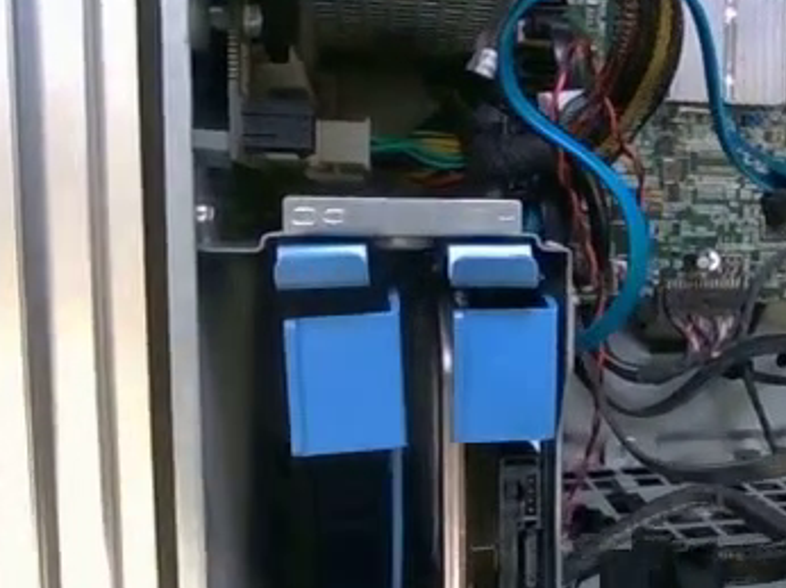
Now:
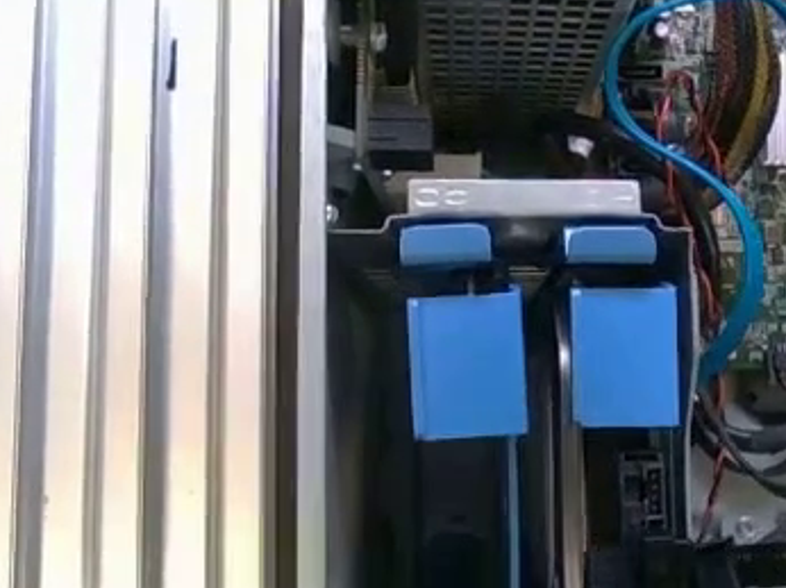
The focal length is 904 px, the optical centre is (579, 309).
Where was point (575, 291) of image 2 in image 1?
[458, 312]
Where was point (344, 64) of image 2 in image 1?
[213, 51]
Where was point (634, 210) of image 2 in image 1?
[516, 229]
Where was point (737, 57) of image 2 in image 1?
[640, 13]
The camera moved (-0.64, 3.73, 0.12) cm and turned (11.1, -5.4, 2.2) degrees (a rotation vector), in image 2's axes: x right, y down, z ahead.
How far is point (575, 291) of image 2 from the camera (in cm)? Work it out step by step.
Match in image 1: (458, 312)
Lens distortion: small
With the camera's turn undone = (458, 312) rotated by (-11.1, 5.4, -2.2) degrees = (546, 492)
Shift in y = 492 - 291 = 201 px
Pixels from centre = 492 - 309 = 183 px
Depth = (focal length * move down - pixels from centre * move ahead) / shift = (904 * 3.73 - 183 * 0.12) / 201 = (3371.92 - 21.96) / 201 = 3349.96 / 201 = 16.7 cm
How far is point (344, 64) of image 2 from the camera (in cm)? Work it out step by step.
Match in image 1: (213, 51)
Lens distortion: small
With the camera's turn undone = (213, 51) rotated by (-11.1, 5.4, -2.2) degrees = (313, 249)
Shift in y = 249 - 64 = 185 px
Pixels from centre = 249 - 309 = -60 px
Depth = (focal length * move down - pixels from centre * move ahead) / shift = (904 * 3.73 - (-60) * 0.12) / 185 = (3371.92 - (-7.2)) / 185 = 3379.12 / 185 = 18.3 cm
